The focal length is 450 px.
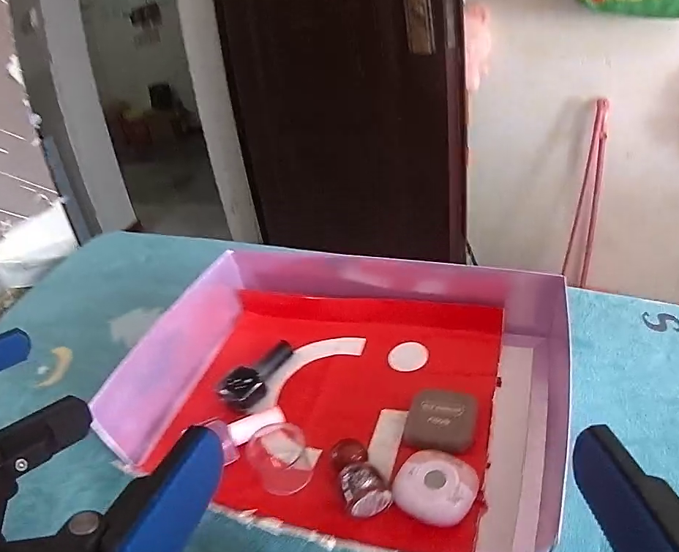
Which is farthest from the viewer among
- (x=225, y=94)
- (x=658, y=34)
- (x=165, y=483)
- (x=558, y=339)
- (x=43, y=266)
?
(x=225, y=94)

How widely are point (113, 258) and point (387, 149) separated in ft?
2.283

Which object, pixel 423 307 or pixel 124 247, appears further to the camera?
pixel 124 247

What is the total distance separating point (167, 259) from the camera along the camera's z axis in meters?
0.593

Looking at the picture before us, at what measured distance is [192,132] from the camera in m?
3.983

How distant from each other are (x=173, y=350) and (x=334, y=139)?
3.014 feet

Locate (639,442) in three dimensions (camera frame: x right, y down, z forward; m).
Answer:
(0.215, 0.120, 0.256)

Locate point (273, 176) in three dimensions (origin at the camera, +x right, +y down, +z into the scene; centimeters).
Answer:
(-22.1, -32.7, 144.1)

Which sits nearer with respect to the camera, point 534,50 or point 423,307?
point 423,307

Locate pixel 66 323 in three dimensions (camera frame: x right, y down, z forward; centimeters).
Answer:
(-36.2, 5.5, 51.1)

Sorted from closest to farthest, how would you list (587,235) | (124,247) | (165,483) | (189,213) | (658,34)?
(165,483) → (124,247) → (658,34) → (587,235) → (189,213)

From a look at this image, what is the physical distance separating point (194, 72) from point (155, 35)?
3.128 m

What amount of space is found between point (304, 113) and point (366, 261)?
0.923m

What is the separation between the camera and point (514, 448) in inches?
11.07

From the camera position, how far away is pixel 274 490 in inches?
11.22

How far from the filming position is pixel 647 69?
87.7cm

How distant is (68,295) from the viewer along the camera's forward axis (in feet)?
1.871

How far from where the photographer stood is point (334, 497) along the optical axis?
0.905ft

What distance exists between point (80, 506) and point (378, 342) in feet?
0.987

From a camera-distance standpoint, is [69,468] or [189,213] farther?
[189,213]

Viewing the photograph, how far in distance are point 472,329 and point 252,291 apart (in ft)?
0.698

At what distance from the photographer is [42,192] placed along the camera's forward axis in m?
0.724

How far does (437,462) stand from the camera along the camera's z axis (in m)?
0.258
